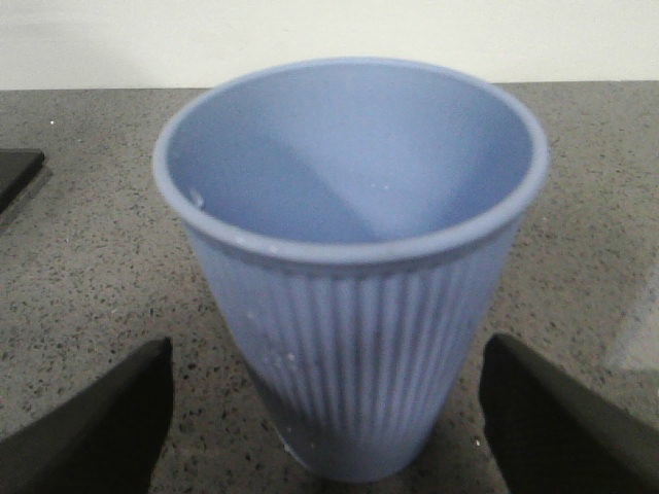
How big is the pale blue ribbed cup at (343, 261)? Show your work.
Real size: about 7.5 cm
Opposite edges: (225, 319), (548, 161)
Size in the image = sqrt((548 - 225)^2 + (319 - 161)^2) = 360 px
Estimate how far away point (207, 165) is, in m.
0.124
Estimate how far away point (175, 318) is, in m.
0.212
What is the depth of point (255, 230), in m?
0.146
